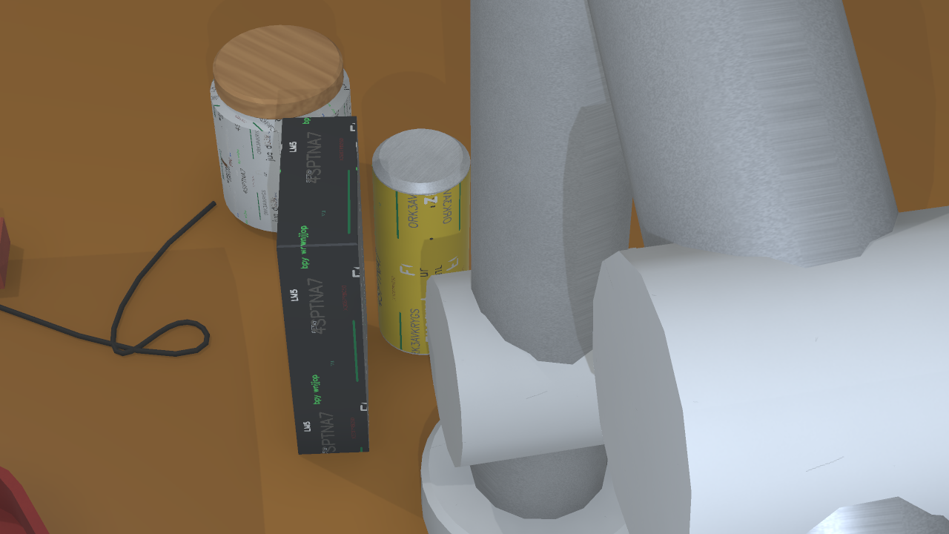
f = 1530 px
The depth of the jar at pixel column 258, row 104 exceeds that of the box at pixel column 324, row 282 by 14.5 cm.
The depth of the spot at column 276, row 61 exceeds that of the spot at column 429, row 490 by 13.4 cm.
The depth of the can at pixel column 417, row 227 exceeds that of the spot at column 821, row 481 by 43.4 cm.
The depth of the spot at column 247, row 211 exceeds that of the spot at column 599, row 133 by 34.3 cm.
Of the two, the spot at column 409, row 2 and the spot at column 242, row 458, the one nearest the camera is the spot at column 242, row 458.
